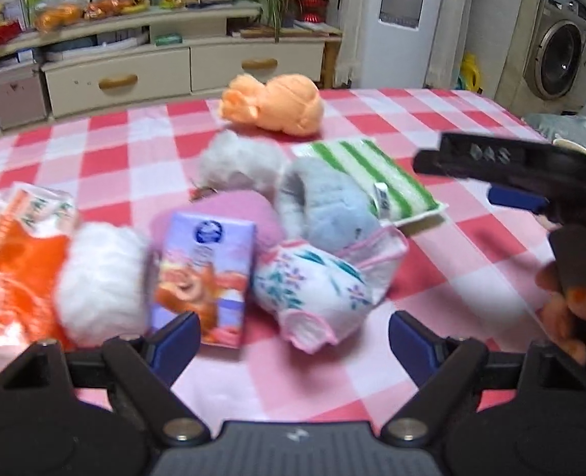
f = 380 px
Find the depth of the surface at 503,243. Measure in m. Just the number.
0.290
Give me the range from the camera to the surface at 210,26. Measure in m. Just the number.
1.134
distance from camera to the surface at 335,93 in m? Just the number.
0.495
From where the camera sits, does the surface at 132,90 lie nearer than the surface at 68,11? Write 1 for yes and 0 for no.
0
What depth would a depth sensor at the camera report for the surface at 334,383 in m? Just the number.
0.195
